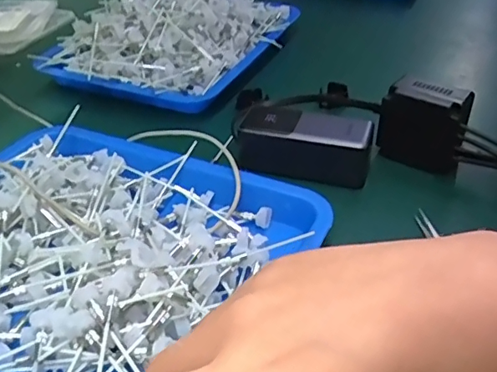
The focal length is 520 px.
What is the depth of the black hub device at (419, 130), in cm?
53.1
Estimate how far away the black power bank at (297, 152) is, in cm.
52.6
